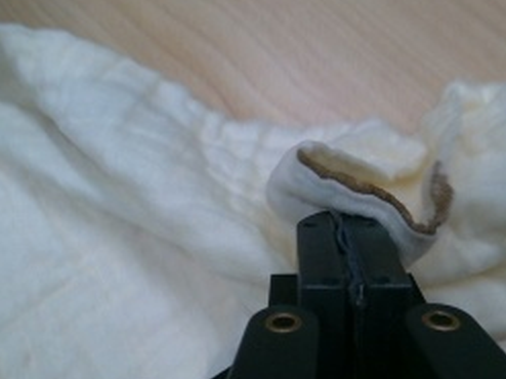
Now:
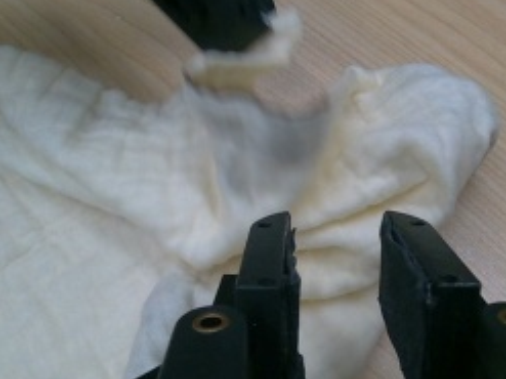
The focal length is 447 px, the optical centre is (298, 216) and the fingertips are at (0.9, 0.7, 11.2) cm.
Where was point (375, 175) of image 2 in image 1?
[481, 239]
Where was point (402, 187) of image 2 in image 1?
out of view
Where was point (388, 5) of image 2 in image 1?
[468, 7]
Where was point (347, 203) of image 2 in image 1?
[443, 270]
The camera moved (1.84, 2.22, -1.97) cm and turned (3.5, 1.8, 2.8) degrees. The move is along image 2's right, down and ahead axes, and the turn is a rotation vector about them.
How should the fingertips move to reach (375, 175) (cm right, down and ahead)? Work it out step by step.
In image 1: (481, 239)
Lens distortion: small
Corrected for the turn = (481, 239) rotated by (-3.5, -1.8, -2.8) degrees = (467, 257)
Disparity in x = 467 − 375 = 92 px
Pixels from centre = 467 − 298 = 169 px
Depth = (focal length × move right − pixels from centre × move ahead) ÷ disparity = (447 × 1.84 − 169 × (-1.97)) ÷ 92 = (822.48 − (-332.93)) ÷ 92 = 1155.41 ÷ 92 = 12.6 cm
Right of the camera = (x − centre x) × depth ÷ focal length = (375 − 298) × 12.6 ÷ 447 = 2.2 cm
Down from the camera = (y − centre y) × depth ÷ focal length = (175 − 216) × 12.6 ÷ 447 = -1.2 cm
Offset = (right, down, depth) − fingertips = (2.2, -1.2, 12.6) − (0.9, 0.7, 11.2) = (1.3, -1.9, 1.4) cm
Between the fingers? no
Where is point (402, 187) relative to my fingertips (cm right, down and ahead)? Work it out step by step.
In image 1: out of view, so can't triangulate
Estimated depth ≈ 13.6 cm
Right of the camera = (x − centre x) × depth ÷ focal length = (402 − 298) × 13.6 ÷ 447 = 3.2 cm
Down from the camera = (y − centre y) × depth ÷ focal length = (187 − 216) × 13.6 ÷ 447 = -0.9 cm
Offset = (right, down, depth) − fingertips = (3.2, -0.9, 13.6) − (0.9, 0.7, 11.2) = (2.3, -1.6, 2.4) cm
Between the fingers? no
